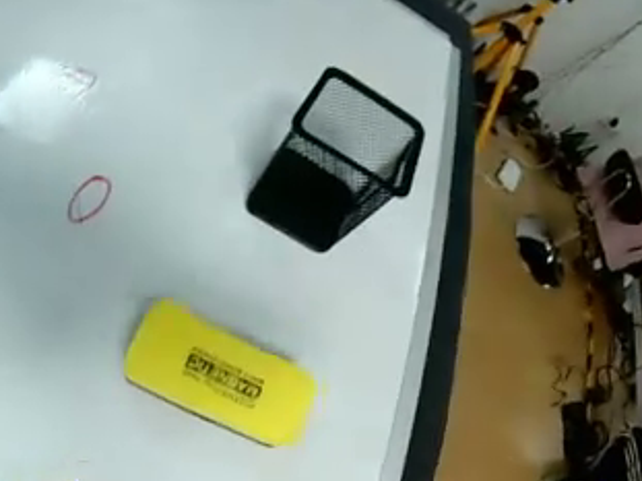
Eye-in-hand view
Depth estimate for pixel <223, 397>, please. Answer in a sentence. The z-distance from the camera to pixel <223, 397> is 222 millimeters.
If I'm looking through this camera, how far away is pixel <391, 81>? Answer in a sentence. The camera is separated from pixel <391, 81> by 476 millimeters.
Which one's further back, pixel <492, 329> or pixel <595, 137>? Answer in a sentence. Of pixel <492, 329> and pixel <595, 137>, the camera is farther from pixel <595, 137>.
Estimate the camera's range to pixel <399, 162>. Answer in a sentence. The camera sees pixel <399, 162> at a depth of 281 millimeters.
